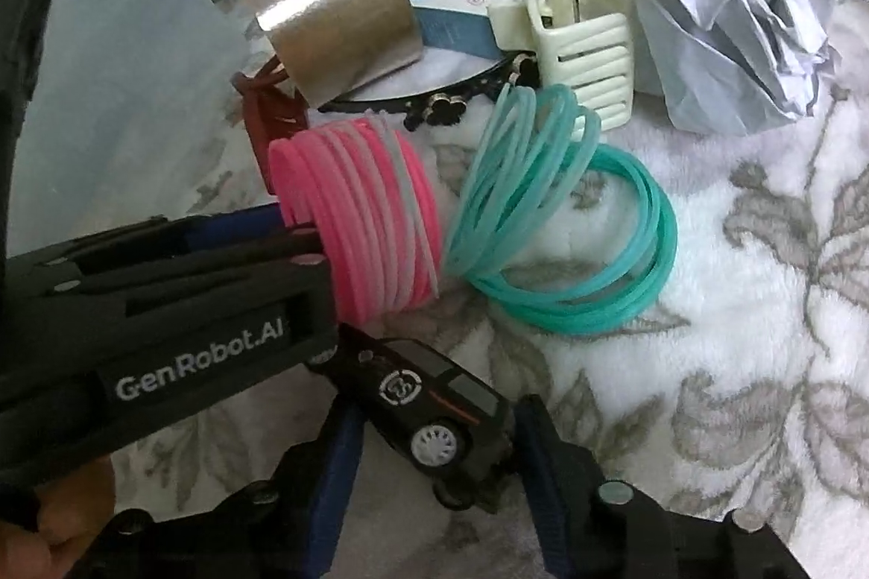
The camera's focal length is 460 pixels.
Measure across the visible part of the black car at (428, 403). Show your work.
Actual size ≈ 2.6 cm
Endpoints: (388, 442), (465, 369)
Size in pixels = sqrt((465 - 388)^2 + (442 - 369)^2) = 106 px
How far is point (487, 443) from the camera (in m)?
0.094
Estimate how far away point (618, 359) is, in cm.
11.5
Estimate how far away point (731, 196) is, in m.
0.115
